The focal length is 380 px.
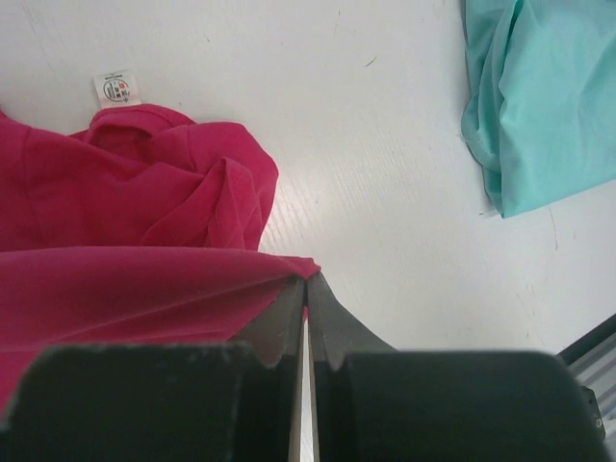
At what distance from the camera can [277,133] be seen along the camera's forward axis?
291 millimetres

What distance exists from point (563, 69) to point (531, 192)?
106 millimetres

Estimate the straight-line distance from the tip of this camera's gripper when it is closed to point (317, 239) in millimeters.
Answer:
158

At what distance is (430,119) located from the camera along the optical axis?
337mm

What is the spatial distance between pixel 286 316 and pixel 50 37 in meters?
0.26

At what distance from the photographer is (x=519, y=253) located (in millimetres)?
378

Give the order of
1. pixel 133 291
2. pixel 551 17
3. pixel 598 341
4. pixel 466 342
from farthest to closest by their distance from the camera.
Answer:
pixel 598 341
pixel 466 342
pixel 551 17
pixel 133 291

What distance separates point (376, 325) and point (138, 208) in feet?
0.70

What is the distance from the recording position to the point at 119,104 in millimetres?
254

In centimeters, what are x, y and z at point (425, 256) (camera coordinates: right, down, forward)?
(10.6, 1.9, 34.1)

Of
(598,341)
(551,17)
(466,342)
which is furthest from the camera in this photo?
(598,341)

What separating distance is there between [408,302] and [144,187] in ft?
0.78

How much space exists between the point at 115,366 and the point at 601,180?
1.531 feet

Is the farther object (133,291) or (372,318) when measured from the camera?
(372,318)

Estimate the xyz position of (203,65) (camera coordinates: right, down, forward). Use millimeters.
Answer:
(-77, -123, 271)

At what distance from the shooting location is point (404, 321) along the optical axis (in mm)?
337

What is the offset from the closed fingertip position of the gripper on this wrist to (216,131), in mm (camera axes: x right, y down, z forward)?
(-63, -90, 109)

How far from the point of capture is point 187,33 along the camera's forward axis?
0.873 ft

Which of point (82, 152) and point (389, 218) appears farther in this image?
point (389, 218)

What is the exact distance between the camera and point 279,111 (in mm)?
291

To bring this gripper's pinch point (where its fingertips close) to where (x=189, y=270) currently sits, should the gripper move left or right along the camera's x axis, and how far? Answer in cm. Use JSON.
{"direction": "left", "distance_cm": 4.3}

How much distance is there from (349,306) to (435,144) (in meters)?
0.17

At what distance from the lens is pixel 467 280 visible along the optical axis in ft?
1.17

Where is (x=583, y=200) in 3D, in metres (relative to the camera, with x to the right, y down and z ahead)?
(0.299, -0.039, 0.405)

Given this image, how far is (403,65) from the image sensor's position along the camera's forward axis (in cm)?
32.5

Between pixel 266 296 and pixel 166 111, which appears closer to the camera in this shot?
pixel 266 296

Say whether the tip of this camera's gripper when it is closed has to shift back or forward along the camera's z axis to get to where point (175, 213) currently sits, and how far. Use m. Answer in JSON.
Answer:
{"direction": "forward", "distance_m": 0.089}
